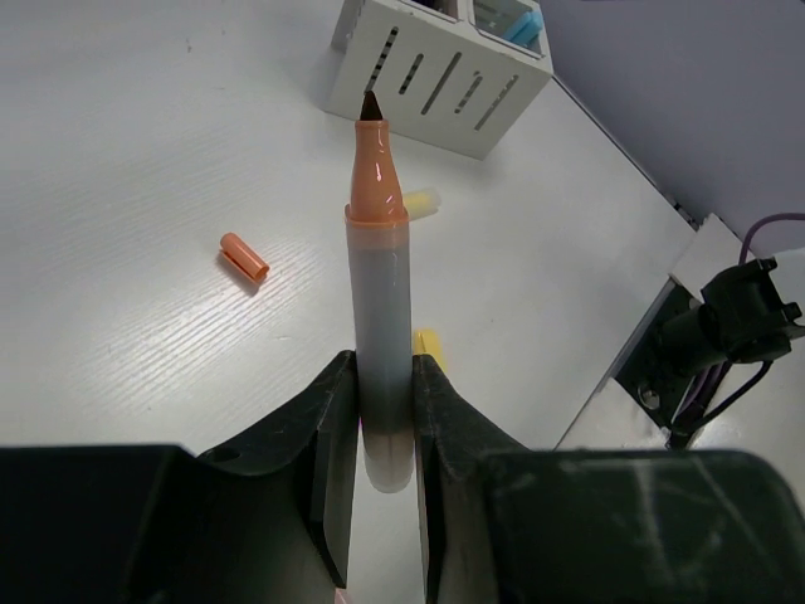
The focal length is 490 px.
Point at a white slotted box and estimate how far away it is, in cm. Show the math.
Pixel: (450, 84)
Opposite edges: (337, 79), (550, 79)
Size in pixels = 550 − 337 = 213 px
Real size ≈ 20.2 cm
Distance from the camera = focal length × real size / size in pixels = 490 × 20.2 / 213 = 46.5 cm
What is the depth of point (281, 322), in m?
0.384
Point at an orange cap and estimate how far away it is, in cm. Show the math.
Pixel: (235, 251)
Opposite edges: (221, 237), (264, 278)
Size in pixels = √((264 − 221)² + (278 − 237)²) = 59 px
Real size ≈ 4.5 cm
Distance from the camera = focal length × real size / size in pixels = 490 × 4.5 / 59 = 37.4 cm
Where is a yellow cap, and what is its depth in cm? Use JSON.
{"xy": [425, 339], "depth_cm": 41.9}
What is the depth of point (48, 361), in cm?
30.8
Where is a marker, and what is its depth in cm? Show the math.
Pixel: (375, 213)
Opposite edges: (352, 294), (409, 290)
Size in pixels = √((409 − 352)² + (294 − 290)²) = 57 px
Real size ≈ 1.3 cm
Distance from the camera = focal length × real size / size in pixels = 490 × 1.3 / 57 = 11.2 cm
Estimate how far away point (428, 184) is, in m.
0.516
